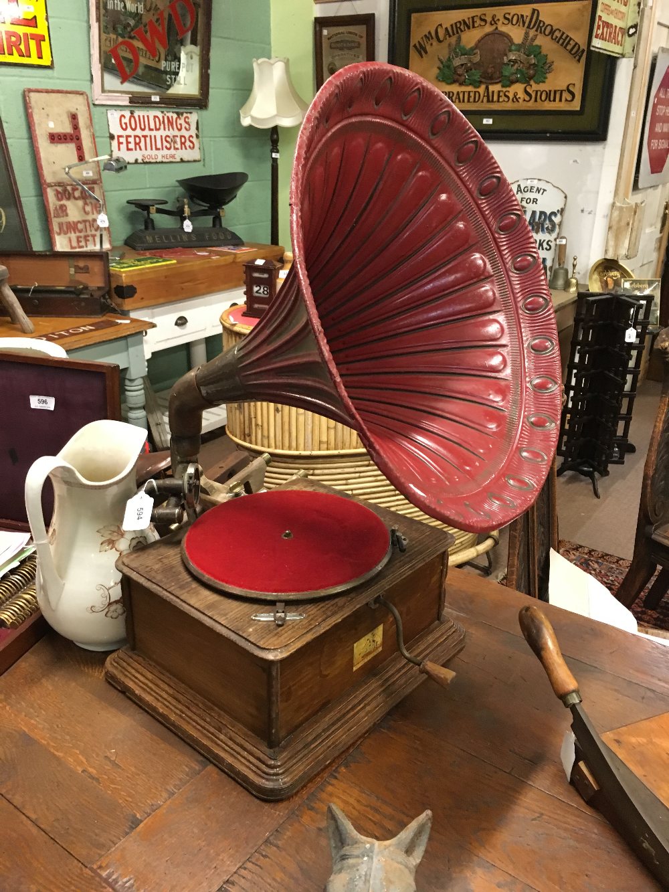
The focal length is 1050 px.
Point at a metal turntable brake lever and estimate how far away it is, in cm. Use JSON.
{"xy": [277, 615], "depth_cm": 119.4}
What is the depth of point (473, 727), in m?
1.29
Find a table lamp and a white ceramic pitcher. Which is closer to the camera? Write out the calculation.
Table lamp: at (273, 114), depth ≈ 359.2 cm
White ceramic pitcher: at (87, 532), depth ≈ 133.6 cm
Depths: 133.6 < 359.2
Closer: white ceramic pitcher
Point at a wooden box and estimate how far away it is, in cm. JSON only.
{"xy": [275, 666], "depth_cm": 115.9}
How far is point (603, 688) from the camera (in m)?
1.36
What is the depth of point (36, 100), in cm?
291.6
